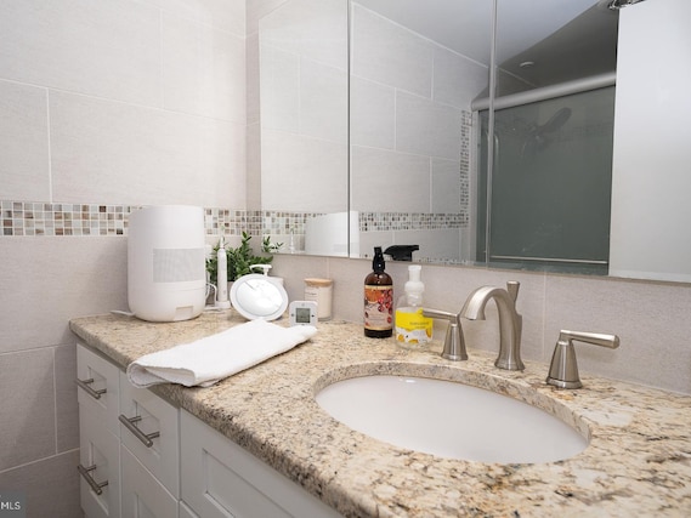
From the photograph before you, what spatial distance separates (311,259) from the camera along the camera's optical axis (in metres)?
1.29

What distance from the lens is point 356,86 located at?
1.19 m

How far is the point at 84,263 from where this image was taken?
46.3 inches

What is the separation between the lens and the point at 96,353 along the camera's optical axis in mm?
1039

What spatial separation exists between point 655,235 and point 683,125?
17 centimetres

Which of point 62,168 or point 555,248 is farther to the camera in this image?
point 62,168

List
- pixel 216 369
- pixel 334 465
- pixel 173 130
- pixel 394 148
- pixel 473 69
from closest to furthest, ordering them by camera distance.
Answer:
1. pixel 334 465
2. pixel 216 369
3. pixel 473 69
4. pixel 394 148
5. pixel 173 130

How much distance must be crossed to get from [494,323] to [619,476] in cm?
44

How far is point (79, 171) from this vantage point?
115cm

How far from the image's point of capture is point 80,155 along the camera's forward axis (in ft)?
3.76

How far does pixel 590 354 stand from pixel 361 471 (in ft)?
1.67

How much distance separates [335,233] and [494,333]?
21.0 inches

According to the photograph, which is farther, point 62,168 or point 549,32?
point 62,168

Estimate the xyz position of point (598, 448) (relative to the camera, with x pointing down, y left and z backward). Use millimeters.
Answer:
(218, -291, -508)

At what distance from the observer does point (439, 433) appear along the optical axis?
2.50 feet

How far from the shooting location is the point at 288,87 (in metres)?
1.38

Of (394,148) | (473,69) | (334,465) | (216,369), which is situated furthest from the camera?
(394,148)

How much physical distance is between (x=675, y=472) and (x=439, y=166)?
0.67 metres

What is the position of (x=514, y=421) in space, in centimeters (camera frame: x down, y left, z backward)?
(26, -27, -70)

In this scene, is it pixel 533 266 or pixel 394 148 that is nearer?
pixel 533 266

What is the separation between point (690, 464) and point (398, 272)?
648mm

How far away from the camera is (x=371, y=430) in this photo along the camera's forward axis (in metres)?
0.78

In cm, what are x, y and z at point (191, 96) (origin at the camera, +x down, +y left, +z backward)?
(-52, 49, -136)
